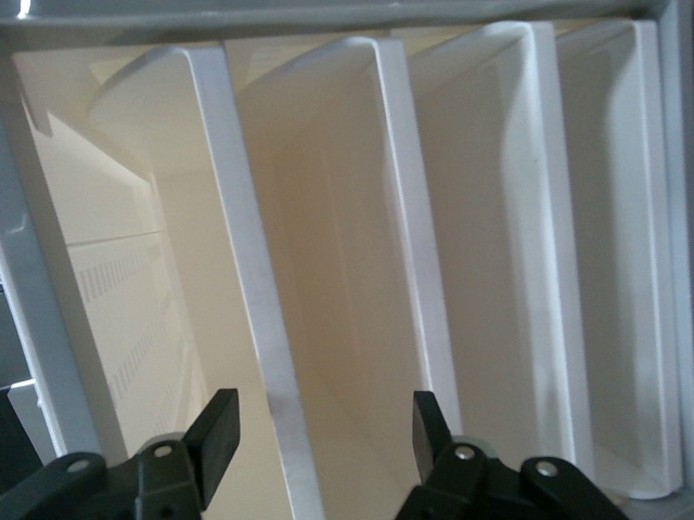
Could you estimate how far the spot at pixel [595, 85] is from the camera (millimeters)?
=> 216
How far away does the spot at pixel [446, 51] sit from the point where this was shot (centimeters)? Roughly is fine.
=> 19
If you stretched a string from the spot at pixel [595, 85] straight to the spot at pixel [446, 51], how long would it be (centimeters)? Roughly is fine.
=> 9
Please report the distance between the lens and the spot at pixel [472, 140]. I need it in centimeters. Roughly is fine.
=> 22
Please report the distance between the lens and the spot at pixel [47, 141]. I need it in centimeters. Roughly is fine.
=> 15
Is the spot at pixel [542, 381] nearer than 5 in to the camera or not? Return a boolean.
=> false
